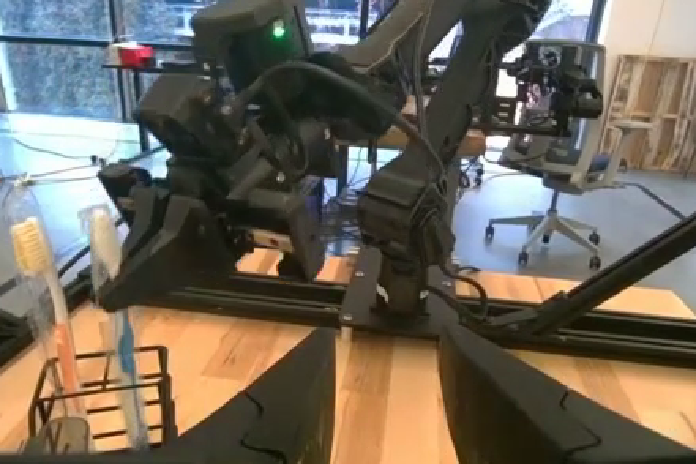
### Do we move right or left to line up with the toothbrush at x=106, y=246?
Left

### Along the approach axis, how far is the toothbrush at x=106, y=246 ahead of the jaws? I need it in inches.
6.9 inches

